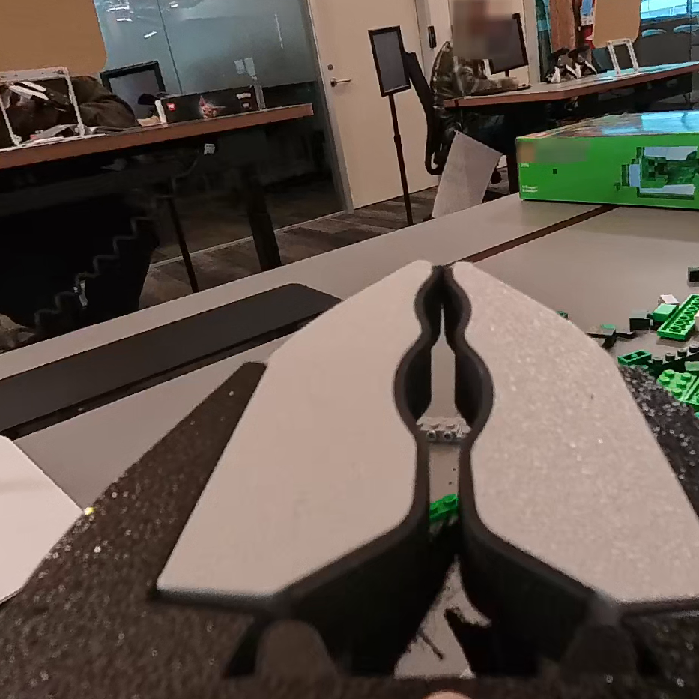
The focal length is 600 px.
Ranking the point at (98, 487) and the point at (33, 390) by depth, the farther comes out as the point at (33, 390).
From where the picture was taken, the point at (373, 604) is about 74 mm away.
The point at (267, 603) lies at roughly 67 mm from the camera.
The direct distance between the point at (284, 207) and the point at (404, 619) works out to 4346 mm.
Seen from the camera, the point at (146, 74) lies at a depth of 2483 mm.
